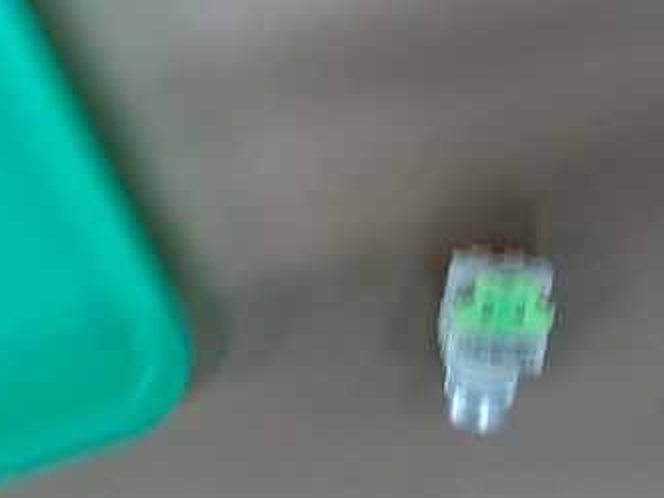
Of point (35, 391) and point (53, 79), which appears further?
point (35, 391)

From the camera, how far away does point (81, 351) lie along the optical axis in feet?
0.974

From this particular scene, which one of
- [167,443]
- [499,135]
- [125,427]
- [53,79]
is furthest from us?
[167,443]

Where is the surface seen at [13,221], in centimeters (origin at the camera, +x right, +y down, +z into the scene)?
(-10.9, -1.0, 27.7)

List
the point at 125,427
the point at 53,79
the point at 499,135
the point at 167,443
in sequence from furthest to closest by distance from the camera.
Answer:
1. the point at 167,443
2. the point at 125,427
3. the point at 499,135
4. the point at 53,79

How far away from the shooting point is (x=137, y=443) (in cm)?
31.5

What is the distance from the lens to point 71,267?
11.13 inches

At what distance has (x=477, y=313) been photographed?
0.259 m

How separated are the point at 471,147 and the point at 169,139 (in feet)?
0.337

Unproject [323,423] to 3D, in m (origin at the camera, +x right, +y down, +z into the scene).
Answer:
(-0.003, 0.070, 0.313)

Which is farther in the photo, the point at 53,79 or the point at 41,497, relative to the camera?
the point at 41,497

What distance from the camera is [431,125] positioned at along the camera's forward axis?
265 mm

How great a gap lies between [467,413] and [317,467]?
0.242ft

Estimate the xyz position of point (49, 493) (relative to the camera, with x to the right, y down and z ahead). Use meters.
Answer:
(-0.116, 0.100, 0.326)

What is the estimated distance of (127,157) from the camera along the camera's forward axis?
26.9 cm

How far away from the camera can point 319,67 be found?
10.11 inches

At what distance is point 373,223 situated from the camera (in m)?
0.279

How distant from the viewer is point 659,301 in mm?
293

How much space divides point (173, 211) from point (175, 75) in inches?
1.87

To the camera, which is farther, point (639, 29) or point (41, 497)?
point (41, 497)

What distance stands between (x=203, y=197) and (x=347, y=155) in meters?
0.052

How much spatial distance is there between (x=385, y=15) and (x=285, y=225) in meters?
0.080
